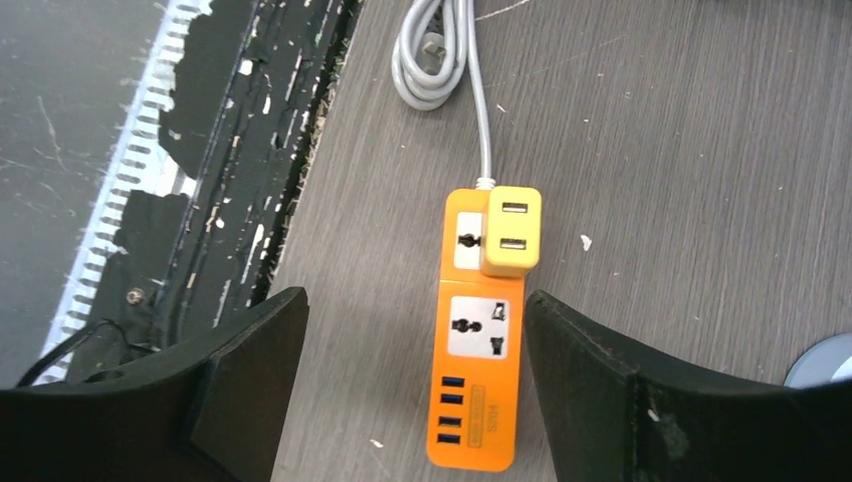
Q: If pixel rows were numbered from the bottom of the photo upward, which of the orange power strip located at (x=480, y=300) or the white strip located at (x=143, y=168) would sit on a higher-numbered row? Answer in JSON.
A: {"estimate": "the white strip"}
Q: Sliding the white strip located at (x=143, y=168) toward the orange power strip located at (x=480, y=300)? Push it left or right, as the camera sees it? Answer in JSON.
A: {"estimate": "right"}
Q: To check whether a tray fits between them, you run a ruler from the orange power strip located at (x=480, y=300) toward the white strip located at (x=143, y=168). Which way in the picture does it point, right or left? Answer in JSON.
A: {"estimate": "left"}
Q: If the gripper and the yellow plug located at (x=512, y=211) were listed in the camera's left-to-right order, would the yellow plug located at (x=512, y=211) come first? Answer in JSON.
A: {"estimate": "no"}
